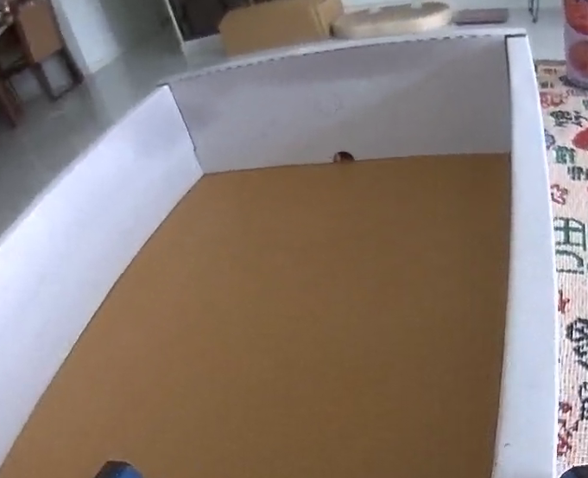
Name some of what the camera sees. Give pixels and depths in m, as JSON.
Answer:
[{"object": "white-walled box", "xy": [528, 284], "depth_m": 0.153}]

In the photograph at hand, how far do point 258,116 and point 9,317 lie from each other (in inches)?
9.97

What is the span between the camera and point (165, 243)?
422mm

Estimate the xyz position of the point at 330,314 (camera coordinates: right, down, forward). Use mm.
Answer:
(21, 43, 303)

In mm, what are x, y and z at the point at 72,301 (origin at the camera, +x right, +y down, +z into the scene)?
(-160, 40, 358)

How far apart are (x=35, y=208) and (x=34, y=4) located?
4096mm

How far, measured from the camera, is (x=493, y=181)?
0.361m

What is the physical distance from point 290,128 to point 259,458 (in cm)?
28.0

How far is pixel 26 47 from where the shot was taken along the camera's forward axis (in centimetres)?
354.4

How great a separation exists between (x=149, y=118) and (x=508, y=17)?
245.7cm

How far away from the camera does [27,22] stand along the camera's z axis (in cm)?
348.7

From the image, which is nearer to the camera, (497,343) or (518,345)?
(518,345)

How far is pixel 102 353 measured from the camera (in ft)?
1.104

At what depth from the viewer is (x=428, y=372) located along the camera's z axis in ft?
0.822

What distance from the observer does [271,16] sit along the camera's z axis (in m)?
2.728

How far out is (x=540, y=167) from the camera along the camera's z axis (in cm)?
20.1

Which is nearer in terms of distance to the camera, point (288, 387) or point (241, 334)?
point (288, 387)

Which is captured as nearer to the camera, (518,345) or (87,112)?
(518,345)
